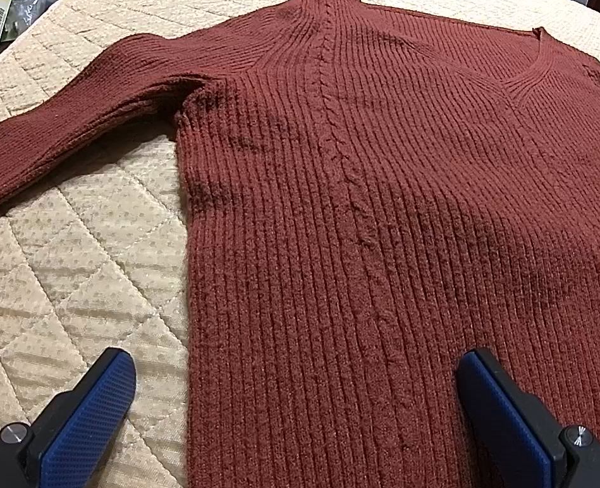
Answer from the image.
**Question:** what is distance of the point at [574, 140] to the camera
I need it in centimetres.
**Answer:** Approx. 17.9 centimetres.

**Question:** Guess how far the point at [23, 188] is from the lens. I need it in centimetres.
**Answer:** Approx. 14.9 centimetres.

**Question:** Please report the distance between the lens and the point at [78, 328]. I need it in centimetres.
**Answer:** Approx. 11.7 centimetres.

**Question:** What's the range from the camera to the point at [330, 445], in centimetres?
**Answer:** Approx. 9.4 centimetres.

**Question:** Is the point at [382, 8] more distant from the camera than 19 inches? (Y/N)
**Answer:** N.

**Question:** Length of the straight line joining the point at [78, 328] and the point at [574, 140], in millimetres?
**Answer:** Approx. 259 millimetres.

